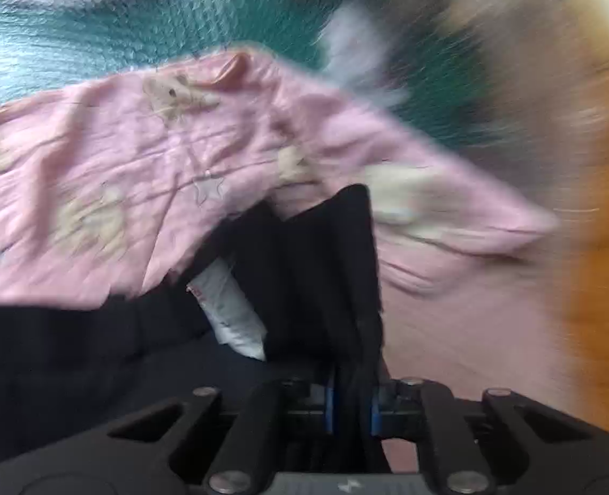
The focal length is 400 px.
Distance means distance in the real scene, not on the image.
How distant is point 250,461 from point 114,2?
15.01 inches

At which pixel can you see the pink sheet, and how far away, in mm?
[81,166], 262 mm

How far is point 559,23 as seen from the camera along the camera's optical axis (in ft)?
0.927

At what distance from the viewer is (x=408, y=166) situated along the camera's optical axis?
1.163 ft

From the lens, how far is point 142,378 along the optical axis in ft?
0.783

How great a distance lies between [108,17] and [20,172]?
0.158m

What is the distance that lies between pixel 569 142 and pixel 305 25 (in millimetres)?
296

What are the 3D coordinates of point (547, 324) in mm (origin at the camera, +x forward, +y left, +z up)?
(429, -303, -93)

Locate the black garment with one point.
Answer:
[332,262]

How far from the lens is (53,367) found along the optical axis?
0.733ft

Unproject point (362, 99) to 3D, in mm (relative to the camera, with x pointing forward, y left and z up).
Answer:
(375, -54, 147)

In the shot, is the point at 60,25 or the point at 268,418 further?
the point at 60,25

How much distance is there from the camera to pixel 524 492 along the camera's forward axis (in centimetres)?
4.8

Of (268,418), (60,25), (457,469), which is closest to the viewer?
(457,469)

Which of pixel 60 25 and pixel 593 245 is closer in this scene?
pixel 60 25

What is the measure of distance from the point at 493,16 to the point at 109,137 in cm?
37.0

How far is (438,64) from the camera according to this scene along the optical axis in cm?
38.4

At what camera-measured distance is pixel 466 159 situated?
0.388m

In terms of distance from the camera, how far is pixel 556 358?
0.433 m
